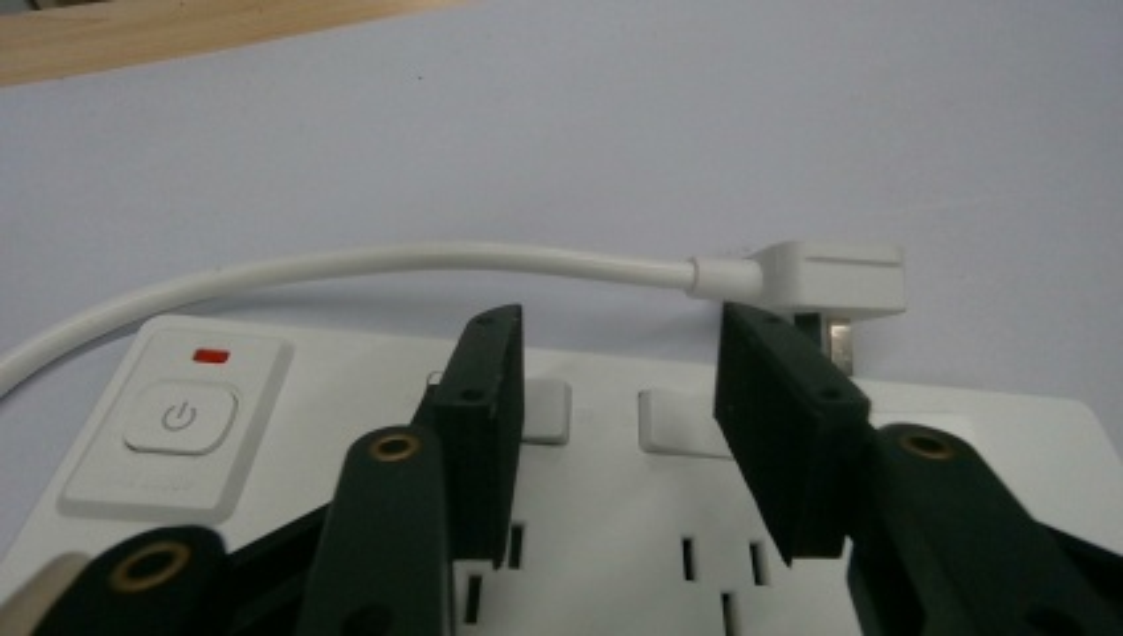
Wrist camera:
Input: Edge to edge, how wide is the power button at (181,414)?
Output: 1.8 cm
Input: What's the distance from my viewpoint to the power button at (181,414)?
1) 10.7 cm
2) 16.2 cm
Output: 1) 10.7 cm
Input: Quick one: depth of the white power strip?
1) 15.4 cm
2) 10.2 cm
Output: 2) 10.2 cm
